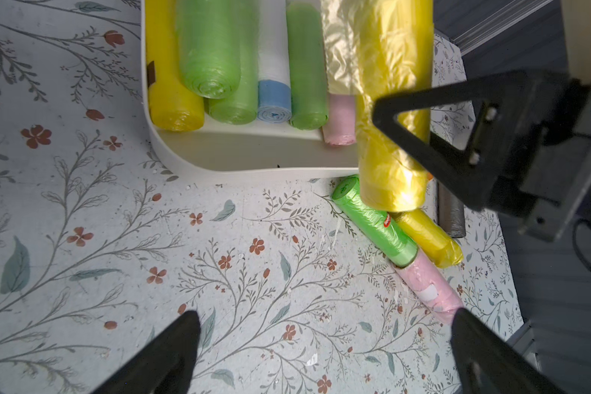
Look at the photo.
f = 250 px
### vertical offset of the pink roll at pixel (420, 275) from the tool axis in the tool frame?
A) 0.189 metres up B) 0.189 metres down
B

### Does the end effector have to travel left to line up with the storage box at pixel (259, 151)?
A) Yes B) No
A

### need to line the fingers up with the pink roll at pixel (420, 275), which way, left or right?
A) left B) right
B

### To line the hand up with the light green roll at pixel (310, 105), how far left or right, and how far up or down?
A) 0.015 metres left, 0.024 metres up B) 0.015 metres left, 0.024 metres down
A

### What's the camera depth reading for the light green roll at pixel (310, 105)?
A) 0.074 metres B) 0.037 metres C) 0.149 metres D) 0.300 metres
D

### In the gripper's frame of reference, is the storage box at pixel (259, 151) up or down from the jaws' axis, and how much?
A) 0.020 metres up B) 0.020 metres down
B

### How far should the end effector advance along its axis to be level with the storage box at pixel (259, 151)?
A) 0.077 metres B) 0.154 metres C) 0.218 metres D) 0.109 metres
C

